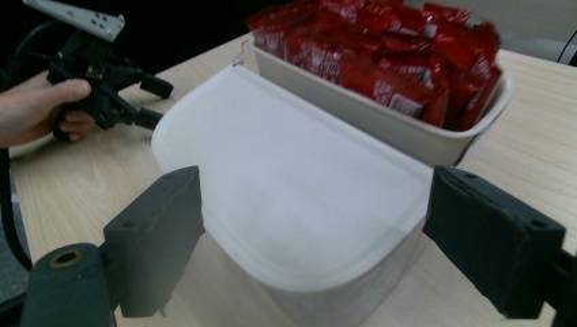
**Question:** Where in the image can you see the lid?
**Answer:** <293, 184>

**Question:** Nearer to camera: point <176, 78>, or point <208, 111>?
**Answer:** point <208, 111>

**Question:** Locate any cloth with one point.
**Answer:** I can't see the cloth here.

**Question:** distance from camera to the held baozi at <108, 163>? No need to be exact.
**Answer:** This photo doesn't show any held baozi.

